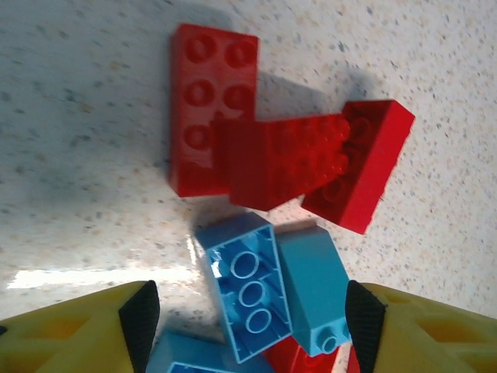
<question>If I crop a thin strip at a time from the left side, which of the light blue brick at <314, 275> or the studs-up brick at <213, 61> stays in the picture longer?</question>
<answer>the light blue brick</answer>
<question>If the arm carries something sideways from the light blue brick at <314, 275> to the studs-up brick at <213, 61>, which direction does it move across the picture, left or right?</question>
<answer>left</answer>
